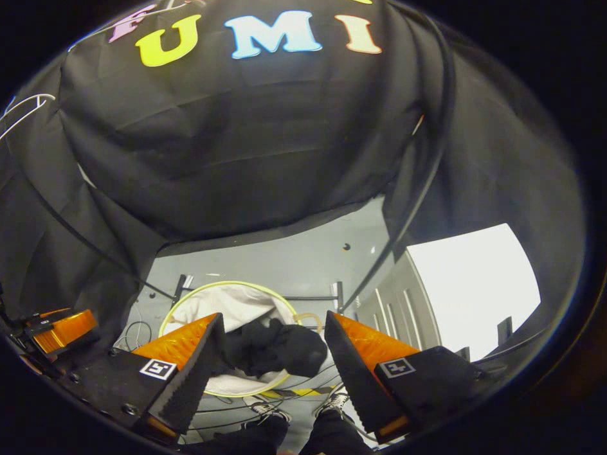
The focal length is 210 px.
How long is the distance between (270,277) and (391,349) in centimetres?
100.6

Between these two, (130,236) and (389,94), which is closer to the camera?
(389,94)

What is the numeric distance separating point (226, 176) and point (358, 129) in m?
0.659

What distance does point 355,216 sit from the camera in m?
1.279

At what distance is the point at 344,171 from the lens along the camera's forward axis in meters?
1.023

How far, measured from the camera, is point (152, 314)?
848 millimetres

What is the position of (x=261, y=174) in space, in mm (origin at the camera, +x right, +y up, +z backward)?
(-191, 282, -906)

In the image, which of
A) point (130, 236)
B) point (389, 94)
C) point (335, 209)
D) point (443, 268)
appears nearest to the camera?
point (443, 268)

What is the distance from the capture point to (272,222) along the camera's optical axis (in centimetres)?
120.2

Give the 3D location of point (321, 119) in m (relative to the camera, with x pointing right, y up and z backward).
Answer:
(0.092, 0.511, -0.747)

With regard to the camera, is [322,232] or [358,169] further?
[322,232]

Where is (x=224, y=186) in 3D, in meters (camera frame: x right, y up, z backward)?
(-0.370, 0.224, -0.900)

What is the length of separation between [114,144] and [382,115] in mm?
1204

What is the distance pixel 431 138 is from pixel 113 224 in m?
1.658

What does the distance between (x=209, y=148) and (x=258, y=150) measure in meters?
0.213

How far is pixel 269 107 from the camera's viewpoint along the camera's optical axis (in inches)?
25.99

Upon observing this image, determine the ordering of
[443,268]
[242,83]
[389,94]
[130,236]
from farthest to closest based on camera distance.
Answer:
[130,236] → [389,94] → [242,83] → [443,268]

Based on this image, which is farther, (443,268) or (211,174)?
(211,174)

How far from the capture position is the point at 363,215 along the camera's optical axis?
1277mm

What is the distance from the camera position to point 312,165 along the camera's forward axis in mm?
936

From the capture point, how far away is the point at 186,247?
1.161 m

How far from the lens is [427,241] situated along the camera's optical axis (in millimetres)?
892

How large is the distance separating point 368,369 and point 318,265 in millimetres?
1018
